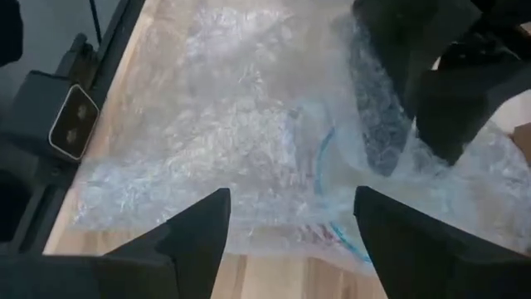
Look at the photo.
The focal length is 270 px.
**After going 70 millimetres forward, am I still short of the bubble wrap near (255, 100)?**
Yes

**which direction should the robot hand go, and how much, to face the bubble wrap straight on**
22 millimetres left / 9 millimetres up

